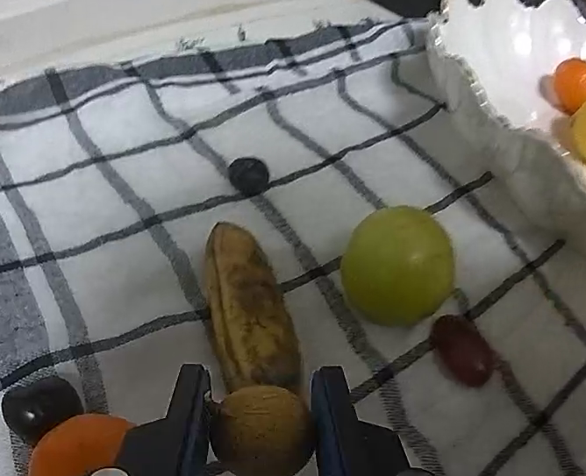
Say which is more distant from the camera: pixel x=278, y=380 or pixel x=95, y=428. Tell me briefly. pixel x=278, y=380
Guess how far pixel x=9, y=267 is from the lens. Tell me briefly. 22.6 cm, roughly.
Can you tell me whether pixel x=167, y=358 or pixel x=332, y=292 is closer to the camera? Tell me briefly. Pixel x=167, y=358.
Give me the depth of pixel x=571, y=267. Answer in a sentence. I'd estimate 26.1 cm.
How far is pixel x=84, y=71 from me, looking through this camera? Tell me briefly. Somewhere near 32.6 cm.
